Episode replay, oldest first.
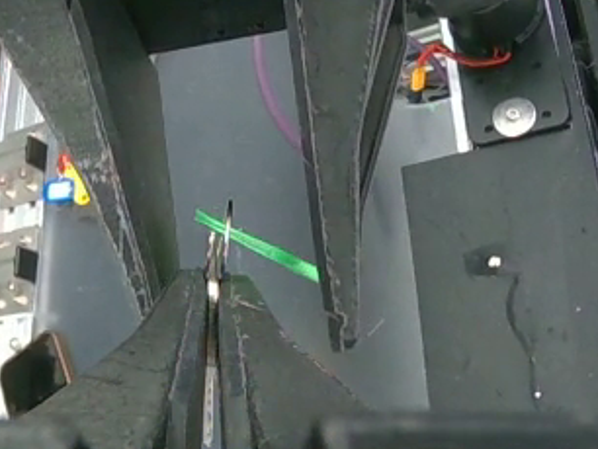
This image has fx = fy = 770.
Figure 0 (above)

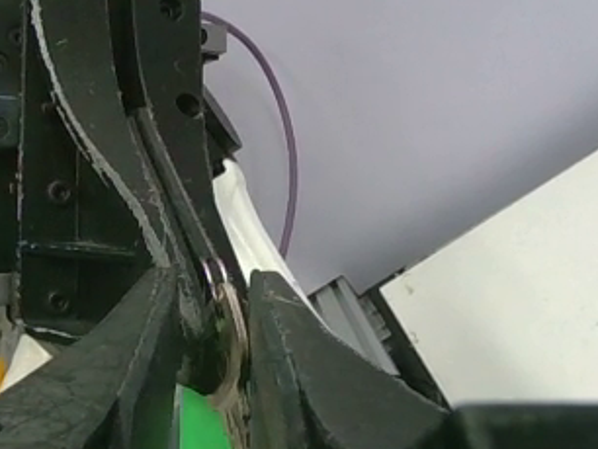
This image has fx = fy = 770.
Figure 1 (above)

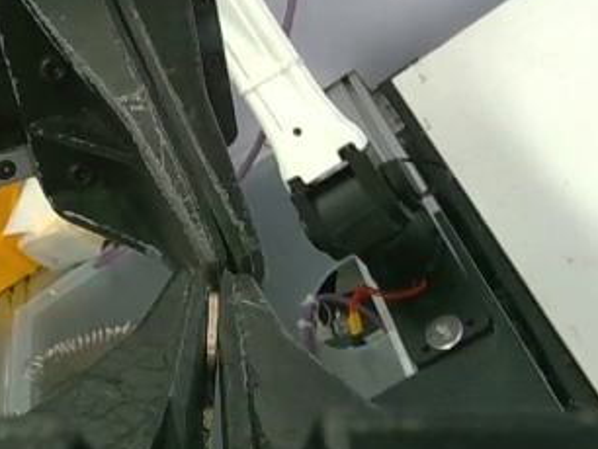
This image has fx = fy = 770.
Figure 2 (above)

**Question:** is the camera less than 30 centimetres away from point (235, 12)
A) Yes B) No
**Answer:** B) No

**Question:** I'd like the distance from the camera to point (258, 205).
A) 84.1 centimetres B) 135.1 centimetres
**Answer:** A) 84.1 centimetres

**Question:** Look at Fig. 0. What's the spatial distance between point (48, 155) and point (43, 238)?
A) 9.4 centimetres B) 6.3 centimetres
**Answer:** A) 9.4 centimetres

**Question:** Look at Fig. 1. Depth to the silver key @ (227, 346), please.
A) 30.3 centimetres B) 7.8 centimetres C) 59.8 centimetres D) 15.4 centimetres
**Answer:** D) 15.4 centimetres

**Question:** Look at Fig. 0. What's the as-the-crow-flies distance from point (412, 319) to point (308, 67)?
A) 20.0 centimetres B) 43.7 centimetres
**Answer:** B) 43.7 centimetres

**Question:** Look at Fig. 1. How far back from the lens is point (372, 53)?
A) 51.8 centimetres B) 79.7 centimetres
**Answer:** B) 79.7 centimetres

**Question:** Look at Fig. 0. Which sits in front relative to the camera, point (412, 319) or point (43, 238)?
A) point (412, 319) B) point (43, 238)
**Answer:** A) point (412, 319)

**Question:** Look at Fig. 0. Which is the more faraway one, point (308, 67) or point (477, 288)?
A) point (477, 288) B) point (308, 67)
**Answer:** A) point (477, 288)

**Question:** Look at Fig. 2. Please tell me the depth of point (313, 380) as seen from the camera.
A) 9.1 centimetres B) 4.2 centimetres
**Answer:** A) 9.1 centimetres

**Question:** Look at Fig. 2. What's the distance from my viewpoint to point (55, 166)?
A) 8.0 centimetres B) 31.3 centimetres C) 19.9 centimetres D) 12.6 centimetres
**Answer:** C) 19.9 centimetres

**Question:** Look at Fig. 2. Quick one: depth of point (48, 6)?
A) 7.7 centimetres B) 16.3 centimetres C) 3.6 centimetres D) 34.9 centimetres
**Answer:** B) 16.3 centimetres

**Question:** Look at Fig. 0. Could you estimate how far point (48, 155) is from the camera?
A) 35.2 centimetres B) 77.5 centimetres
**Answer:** B) 77.5 centimetres

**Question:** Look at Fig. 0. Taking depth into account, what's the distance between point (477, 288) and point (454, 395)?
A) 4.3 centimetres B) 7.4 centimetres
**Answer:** B) 7.4 centimetres

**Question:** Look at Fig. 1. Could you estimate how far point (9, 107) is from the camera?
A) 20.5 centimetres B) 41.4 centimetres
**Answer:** A) 20.5 centimetres

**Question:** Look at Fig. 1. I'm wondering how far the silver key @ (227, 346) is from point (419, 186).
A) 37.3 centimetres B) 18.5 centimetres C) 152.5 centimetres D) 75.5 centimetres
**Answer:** D) 75.5 centimetres

